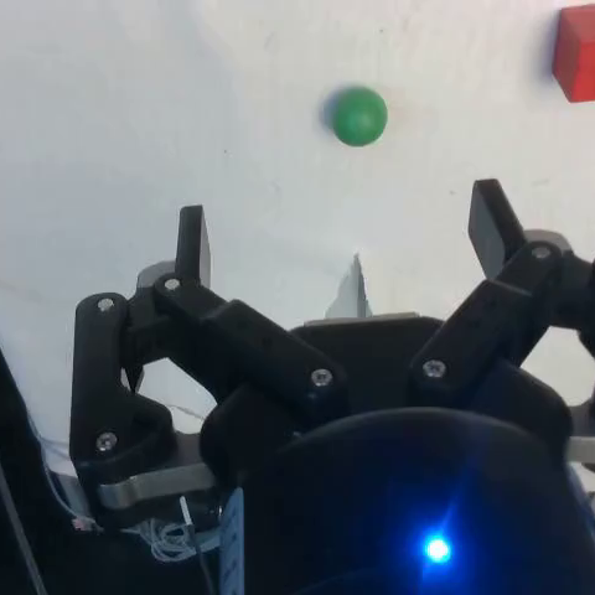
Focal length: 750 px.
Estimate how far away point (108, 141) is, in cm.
61.8
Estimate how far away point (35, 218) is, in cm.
67.7
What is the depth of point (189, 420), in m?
0.89
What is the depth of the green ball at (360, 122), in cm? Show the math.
Physical span ≈ 4.2 cm
Edges: (360, 87), (360, 145)
Span in the image = 145 − 87 = 58 px
Distance from the camera = focal length × physical span / span in the image = 750 × 4.2 / 58 = 54.3 cm
